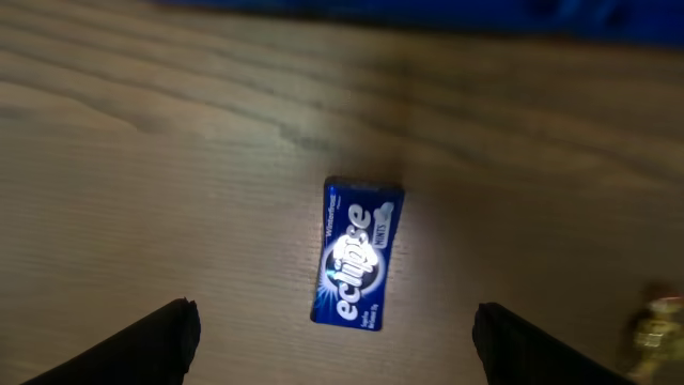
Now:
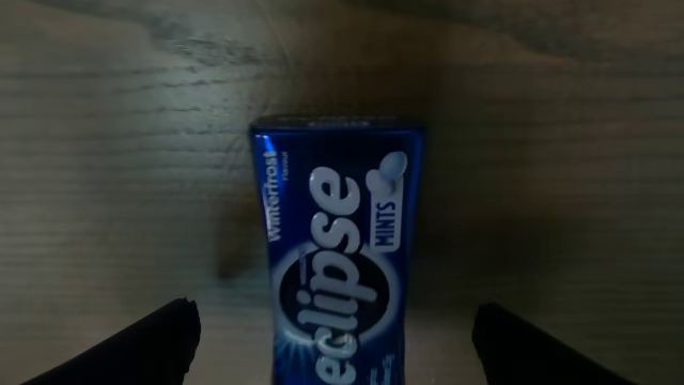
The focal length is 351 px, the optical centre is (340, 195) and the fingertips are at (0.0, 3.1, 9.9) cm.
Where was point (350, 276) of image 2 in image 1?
[361, 258]
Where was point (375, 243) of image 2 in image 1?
[374, 243]
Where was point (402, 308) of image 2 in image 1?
[385, 278]
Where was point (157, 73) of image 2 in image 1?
[281, 149]
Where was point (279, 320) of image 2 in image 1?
[323, 276]
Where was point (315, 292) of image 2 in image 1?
[343, 263]
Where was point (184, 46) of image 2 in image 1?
[295, 138]
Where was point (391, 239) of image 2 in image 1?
[382, 242]
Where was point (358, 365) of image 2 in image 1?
[359, 307]
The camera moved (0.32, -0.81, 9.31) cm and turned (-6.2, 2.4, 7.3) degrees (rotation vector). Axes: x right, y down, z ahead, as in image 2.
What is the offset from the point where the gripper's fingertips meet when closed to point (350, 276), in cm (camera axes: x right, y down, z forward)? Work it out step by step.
Same point in image 1: (361, 258)
Lens distortion: small
Without the rotation = (361, 258) rotated by (6.2, -2.4, -7.3) degrees = (351, 217)
Shift in y = 217 − 276 = -59 px
Pixels from centre = 217 − 195 = 22 px
Depth = (focal length × move down − pixels from centre × move ahead) / shift = (351 × (-0.81) − 22 × 9.31) / (-59) = (-284.31 − 204.82) / (-59) = -489.13 / (-59) = 8.3 cm
Right of the camera = (x − centre x) × depth / focal length = (350 − 340) × 8.3 / 351 = 0.2 cm
Down from the camera = (y − centre y) × depth / focal length = (276 − 195) × 8.3 / 351 = 1.9 cm
Offset = (right, down, depth) − fingertips = (0.2, 1.9, 8.3) − (0.0, 3.1, 9.9) = (0.2, -1.2, -1.6) cm
Between the fingers? maybe
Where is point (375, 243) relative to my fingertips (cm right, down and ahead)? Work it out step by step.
Same point in image 1: (374, 243)
Lens distortion: small
Without the rotation = (374, 243) rotated by (6.2, -2.4, -7.3) degrees = (362, 201)
Shift in y = 201 − 243 = -42 px
Pixels from centre = 201 − 195 = 6 px
Depth = (focal length × move down − pixels from centre × move ahead) / shift = (351 × (-0.81) − 6 × 9.31) / (-42) = (-284.31 − 55.86) / (-42) = -340.17 / (-42) = 8.1 cm
Right of the camera = (x − centre x) × depth / focal length = (375 − 340) × 8.1 / 351 = 0.8 cm
Down from the camera = (y − centre y) × depth / focal length = (243 − 195) × 8.1 / 351 = 1.1 cm
Offset = (right, down, depth) − fingertips = (0.8, 1.1, 8.1) − (0.0, 3.1, 9.9) = (0.8, -2.0, -1.8) cm
Between the fingers? no
